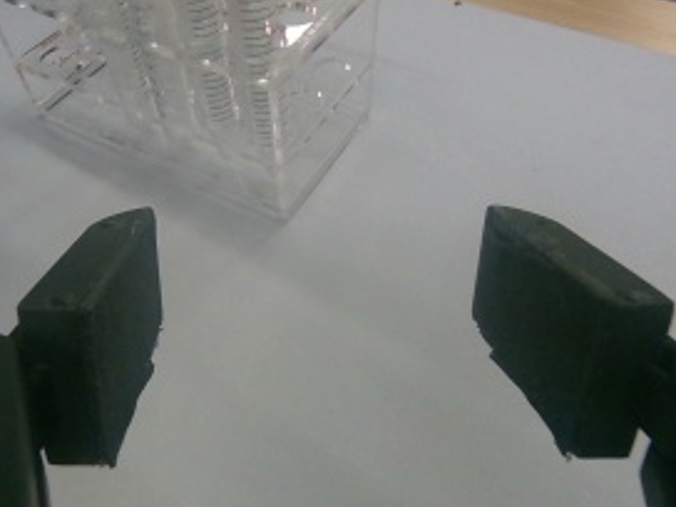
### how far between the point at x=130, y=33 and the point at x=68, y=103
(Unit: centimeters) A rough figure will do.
It's about 10 cm.

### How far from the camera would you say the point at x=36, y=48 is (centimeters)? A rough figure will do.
25 cm from the camera.

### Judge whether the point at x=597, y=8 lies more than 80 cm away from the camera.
no

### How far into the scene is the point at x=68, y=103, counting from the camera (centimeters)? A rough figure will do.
27 cm or so.

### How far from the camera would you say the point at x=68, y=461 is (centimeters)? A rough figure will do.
Roughly 7 cm.

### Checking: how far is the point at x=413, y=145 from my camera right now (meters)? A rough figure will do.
I'd estimate 0.26 m.

